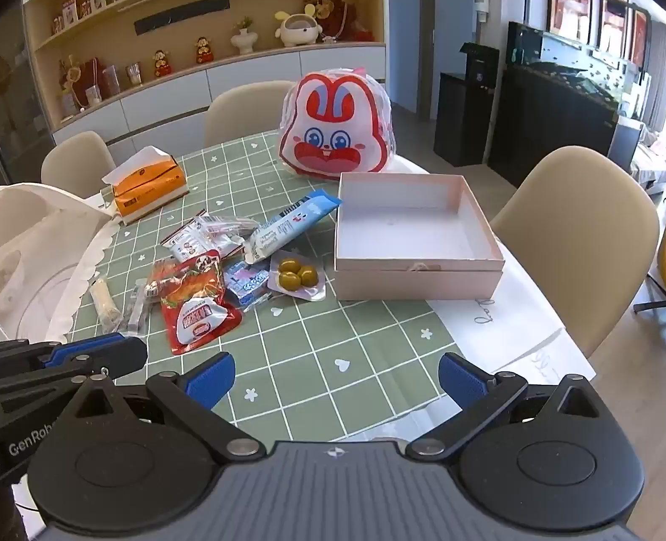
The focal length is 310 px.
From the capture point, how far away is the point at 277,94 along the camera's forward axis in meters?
0.899

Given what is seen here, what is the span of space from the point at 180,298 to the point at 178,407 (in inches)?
13.41

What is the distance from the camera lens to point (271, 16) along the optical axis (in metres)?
1.158

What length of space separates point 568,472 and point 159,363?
0.385 metres

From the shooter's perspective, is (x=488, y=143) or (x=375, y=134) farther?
(x=488, y=143)

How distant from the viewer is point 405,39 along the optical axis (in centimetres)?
253.4

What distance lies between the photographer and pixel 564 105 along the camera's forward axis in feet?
4.392

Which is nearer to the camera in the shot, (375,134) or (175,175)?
(375,134)

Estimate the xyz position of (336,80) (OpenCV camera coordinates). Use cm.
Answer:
(0.6, -31.9, 45.7)

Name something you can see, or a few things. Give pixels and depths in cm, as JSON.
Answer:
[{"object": "orange tissue box", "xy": [149, 187], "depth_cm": 53.0}, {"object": "rabbit-face bag", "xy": [334, 126], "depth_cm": 50.1}, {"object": "red pouch", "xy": [195, 307], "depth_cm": 35.3}, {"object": "blue-and-white bar", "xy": [289, 225], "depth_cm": 40.9}, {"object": "small blue pack", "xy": [245, 282], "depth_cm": 39.0}]

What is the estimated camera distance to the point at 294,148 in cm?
54.7

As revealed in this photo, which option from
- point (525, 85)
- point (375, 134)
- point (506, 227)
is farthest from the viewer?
point (525, 85)

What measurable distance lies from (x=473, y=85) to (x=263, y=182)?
6.642 ft

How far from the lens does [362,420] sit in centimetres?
27.3

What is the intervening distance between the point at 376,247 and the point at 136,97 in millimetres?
1342

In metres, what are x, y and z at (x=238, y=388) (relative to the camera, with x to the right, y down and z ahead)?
(-0.098, 0.122, 0.299)

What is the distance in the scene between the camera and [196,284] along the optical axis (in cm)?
37.4

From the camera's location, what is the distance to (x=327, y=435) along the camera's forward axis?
10.42 inches
